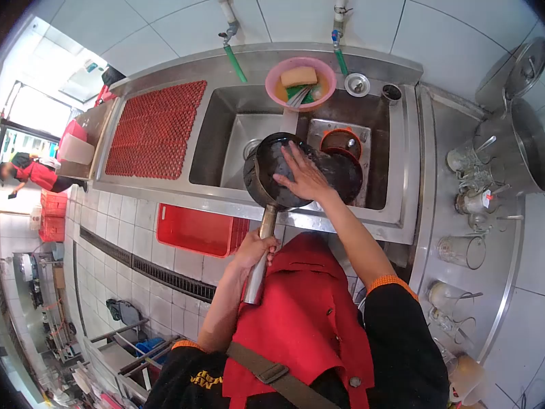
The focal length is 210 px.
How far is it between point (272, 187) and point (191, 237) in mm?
1031

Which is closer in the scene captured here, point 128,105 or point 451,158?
point 451,158

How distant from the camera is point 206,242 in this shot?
139.7 cm

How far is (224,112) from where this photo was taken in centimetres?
81.2

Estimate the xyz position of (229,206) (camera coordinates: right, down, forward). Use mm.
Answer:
(-139, 7, 665)

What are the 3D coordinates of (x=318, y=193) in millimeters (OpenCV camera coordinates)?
(106, -25, 480)

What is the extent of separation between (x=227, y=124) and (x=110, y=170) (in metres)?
0.649

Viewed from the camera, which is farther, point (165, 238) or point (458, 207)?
point (165, 238)

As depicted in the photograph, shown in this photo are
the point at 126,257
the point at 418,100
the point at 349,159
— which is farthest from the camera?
the point at 126,257

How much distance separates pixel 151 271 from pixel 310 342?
1.948 meters

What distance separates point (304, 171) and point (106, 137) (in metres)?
1.104

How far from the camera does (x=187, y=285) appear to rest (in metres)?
1.585

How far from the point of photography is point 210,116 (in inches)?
28.99

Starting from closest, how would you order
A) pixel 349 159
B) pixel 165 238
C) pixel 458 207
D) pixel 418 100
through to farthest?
pixel 458 207 → pixel 418 100 → pixel 349 159 → pixel 165 238

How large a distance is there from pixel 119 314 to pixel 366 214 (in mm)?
2629

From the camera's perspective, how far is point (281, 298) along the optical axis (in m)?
0.349

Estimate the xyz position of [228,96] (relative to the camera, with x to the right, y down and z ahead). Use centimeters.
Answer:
(-19.2, -46.2, 79.7)

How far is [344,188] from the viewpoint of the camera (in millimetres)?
754

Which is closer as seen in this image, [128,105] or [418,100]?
[418,100]

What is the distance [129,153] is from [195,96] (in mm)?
415

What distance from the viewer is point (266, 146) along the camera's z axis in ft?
1.866

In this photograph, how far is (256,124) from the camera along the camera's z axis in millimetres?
918

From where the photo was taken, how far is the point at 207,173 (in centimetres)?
80.7
